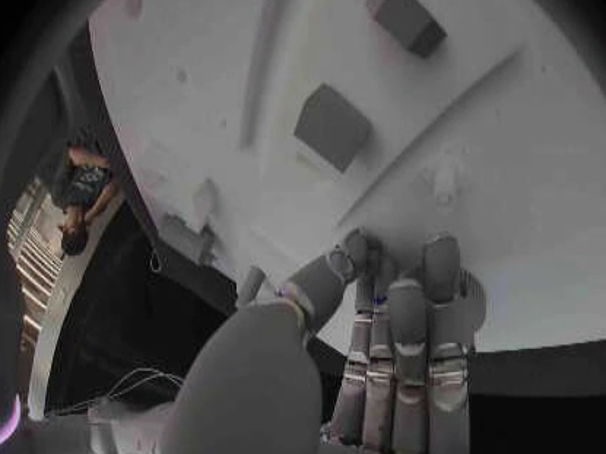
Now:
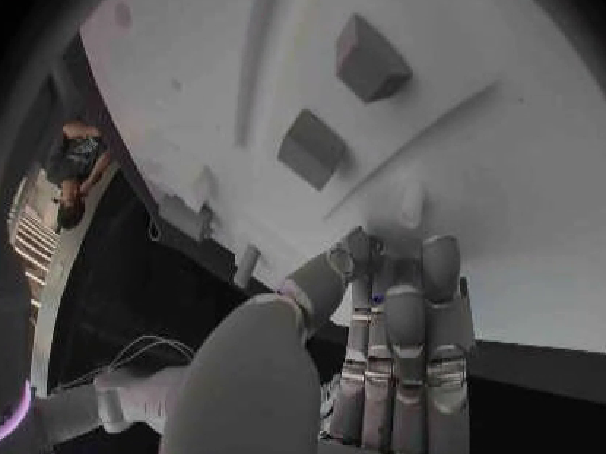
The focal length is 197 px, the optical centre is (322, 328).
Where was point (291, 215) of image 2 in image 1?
[299, 226]
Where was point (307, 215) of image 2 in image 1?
[318, 224]
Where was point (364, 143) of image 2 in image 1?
[390, 120]
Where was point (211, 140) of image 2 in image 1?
[214, 143]
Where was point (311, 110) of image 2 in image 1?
[330, 84]
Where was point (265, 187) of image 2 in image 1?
[271, 195]
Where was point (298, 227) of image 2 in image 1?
[307, 240]
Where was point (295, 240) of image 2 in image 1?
[303, 257]
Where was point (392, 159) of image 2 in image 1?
[417, 142]
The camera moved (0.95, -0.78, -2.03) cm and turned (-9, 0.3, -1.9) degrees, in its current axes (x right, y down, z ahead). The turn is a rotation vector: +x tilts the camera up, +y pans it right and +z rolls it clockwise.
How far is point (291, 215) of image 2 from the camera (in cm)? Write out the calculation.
In image 1: (299, 226)
Lens distortion: too large to triangulate
Estimated depth ≈ 14.0 cm
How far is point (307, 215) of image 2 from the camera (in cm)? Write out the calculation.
In image 1: (318, 224)
Lens distortion: too large to triangulate
Estimated depth ≈ 13.2 cm
